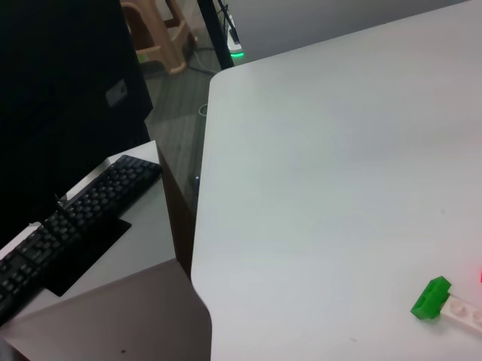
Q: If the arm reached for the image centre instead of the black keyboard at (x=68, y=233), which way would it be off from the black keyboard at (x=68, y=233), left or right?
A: Right
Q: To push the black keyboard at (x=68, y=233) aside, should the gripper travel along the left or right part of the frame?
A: Left
